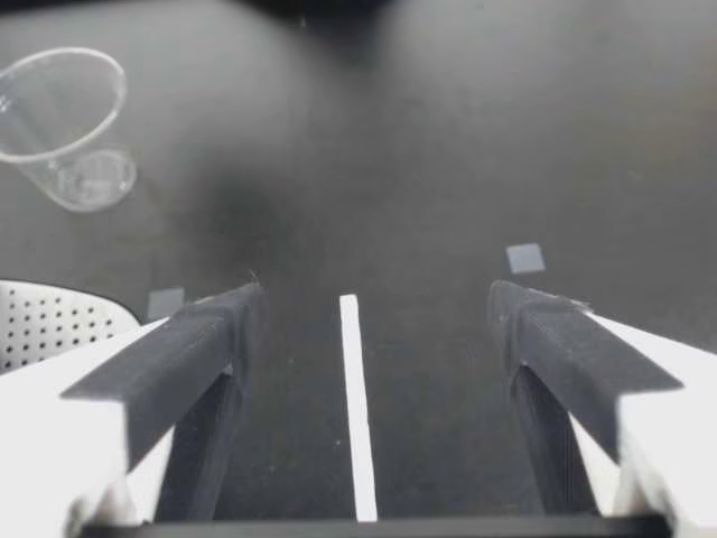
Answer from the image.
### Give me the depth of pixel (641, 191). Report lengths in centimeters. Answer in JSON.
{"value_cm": 43.3}

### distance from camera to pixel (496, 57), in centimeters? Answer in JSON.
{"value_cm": 50.8}

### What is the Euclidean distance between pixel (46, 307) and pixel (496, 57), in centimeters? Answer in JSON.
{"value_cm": 33.6}

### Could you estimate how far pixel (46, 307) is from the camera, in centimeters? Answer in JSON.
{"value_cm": 38.1}

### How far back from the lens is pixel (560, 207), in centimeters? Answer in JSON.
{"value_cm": 43.0}

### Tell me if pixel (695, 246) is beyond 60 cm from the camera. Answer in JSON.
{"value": false}

